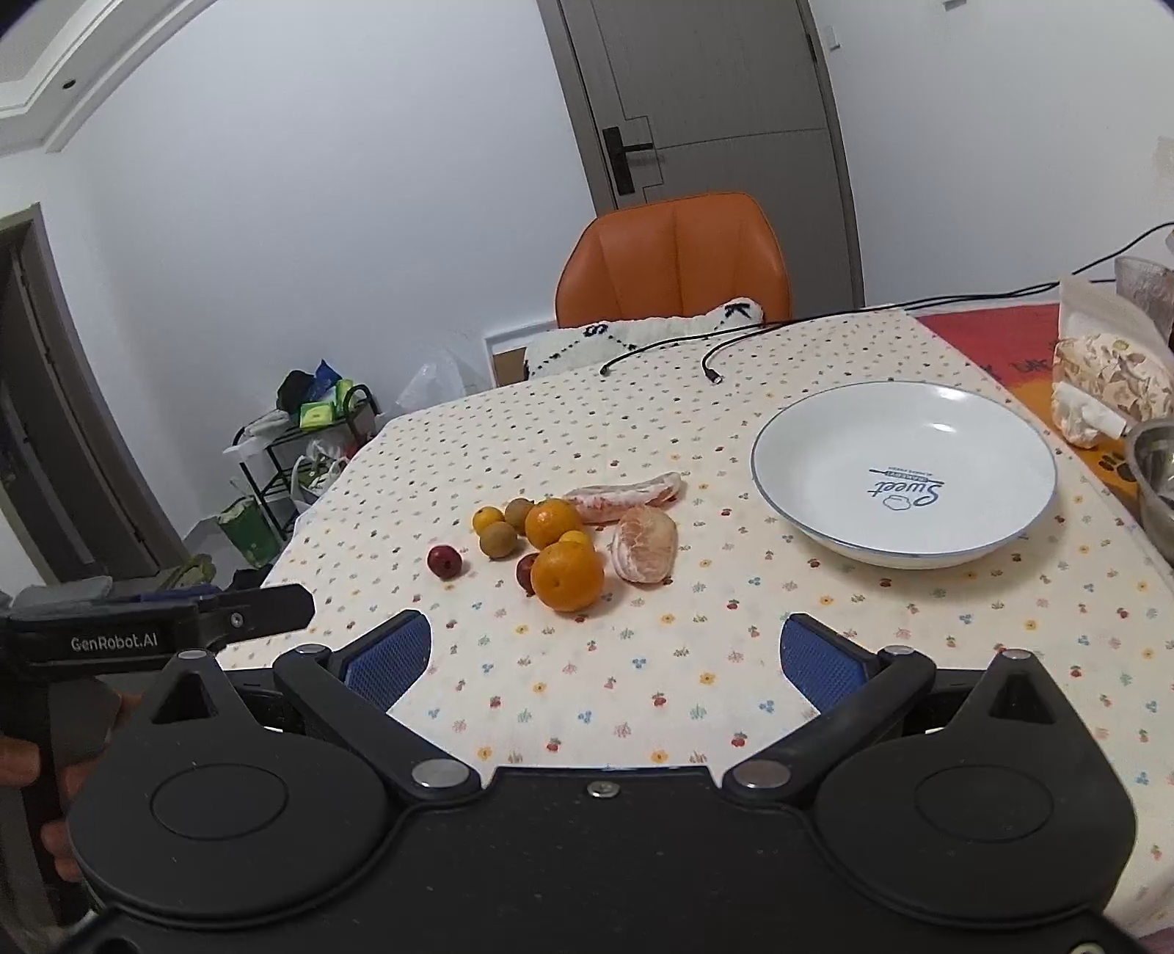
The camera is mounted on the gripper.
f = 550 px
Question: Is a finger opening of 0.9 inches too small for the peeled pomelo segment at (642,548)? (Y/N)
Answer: Y.

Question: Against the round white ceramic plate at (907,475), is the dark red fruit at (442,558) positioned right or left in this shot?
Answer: Left.

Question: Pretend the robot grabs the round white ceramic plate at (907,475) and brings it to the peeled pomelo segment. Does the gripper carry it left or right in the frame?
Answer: Left.

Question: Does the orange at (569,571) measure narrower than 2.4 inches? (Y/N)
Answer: Y.

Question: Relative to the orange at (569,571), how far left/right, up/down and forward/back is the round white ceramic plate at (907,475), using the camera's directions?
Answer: Right: 9.0 inches; up: 2.2 inches; forward: 1.2 inches.

